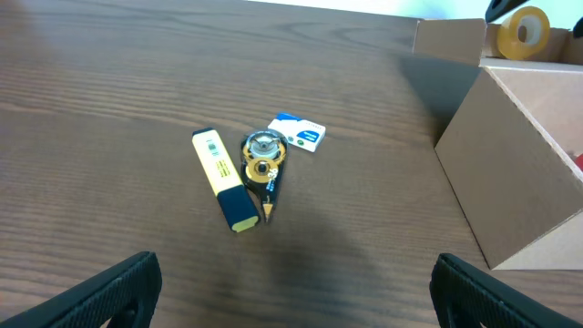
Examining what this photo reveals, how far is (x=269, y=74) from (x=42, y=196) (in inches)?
10.74

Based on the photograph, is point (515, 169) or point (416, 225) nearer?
point (515, 169)

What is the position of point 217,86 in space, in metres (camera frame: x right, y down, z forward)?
(-0.094, -0.097, 0.366)

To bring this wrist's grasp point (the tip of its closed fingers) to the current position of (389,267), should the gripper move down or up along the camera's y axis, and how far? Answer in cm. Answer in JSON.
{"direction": "down", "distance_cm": 4.6}

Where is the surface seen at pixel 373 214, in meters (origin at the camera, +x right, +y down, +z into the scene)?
(0.070, 0.044, 0.259)

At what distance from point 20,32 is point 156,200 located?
38.3 cm

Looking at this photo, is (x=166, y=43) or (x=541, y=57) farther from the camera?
(x=166, y=43)

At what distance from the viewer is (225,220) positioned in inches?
9.59

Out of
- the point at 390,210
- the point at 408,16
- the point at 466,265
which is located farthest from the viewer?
the point at 408,16

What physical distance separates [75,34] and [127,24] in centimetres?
7.2

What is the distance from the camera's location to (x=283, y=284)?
214 mm

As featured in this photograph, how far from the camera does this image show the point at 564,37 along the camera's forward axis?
337mm

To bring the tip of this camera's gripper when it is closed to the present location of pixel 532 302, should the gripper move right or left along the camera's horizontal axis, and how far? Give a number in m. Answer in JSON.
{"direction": "right", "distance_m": 0.053}

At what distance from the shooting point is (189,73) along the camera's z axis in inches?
14.92

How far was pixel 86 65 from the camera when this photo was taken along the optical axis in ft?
1.230

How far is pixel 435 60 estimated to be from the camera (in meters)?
0.450

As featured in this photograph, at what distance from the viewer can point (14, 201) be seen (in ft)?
0.789

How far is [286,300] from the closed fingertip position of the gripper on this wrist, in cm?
12.8

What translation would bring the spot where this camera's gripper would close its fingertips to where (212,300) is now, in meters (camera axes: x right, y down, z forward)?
(-0.055, 0.060, 0.108)

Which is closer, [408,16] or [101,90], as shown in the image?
[101,90]

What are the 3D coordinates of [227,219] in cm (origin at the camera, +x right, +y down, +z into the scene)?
(-5.2, 4.3, 23.2)

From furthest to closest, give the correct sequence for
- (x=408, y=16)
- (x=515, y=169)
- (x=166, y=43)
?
(x=408, y=16) → (x=166, y=43) → (x=515, y=169)

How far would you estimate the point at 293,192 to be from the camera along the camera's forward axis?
10.55 inches

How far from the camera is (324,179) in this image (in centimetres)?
28.0

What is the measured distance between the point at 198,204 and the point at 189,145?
0.239ft

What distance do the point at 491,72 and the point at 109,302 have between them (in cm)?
28.1

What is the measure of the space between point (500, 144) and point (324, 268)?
0.161m
